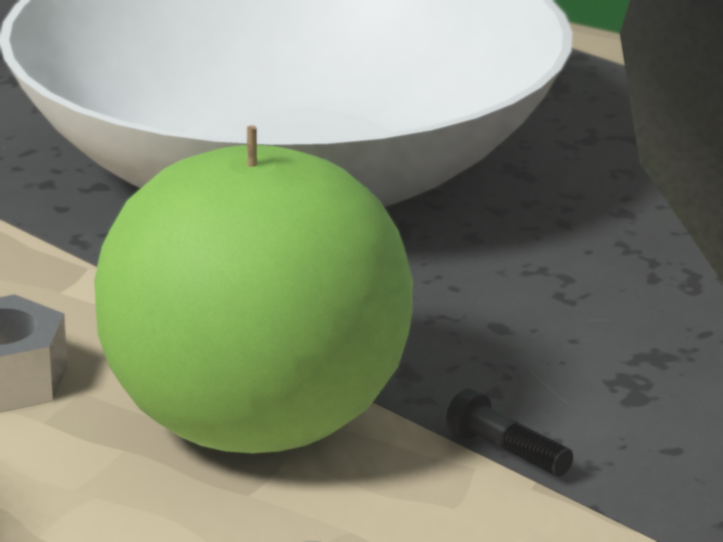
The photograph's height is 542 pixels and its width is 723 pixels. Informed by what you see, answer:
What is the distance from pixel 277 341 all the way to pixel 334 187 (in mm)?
45

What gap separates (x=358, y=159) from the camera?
63.0 cm

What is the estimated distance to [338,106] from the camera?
75.5cm

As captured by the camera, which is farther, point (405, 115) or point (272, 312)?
point (405, 115)

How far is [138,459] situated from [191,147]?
105mm

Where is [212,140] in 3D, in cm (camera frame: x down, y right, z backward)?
(-3.7, -4.2, -62.3)

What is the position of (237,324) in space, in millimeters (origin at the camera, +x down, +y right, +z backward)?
(13, -29, -522)

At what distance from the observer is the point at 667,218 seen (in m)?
0.69

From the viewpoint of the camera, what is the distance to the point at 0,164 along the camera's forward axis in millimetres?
721

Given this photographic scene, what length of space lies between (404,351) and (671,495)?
0.320ft

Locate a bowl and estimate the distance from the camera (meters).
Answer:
(289, 80), 0.767 meters

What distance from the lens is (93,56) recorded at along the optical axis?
73.9cm

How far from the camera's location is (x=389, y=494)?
1.807ft

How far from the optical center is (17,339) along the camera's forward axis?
60.3cm

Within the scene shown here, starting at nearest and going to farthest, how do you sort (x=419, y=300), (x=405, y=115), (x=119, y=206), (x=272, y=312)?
1. (x=272, y=312)
2. (x=419, y=300)
3. (x=119, y=206)
4. (x=405, y=115)

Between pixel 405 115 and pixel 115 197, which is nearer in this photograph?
pixel 115 197

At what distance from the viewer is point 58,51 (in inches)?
28.55

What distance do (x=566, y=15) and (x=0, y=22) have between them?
0.50 metres
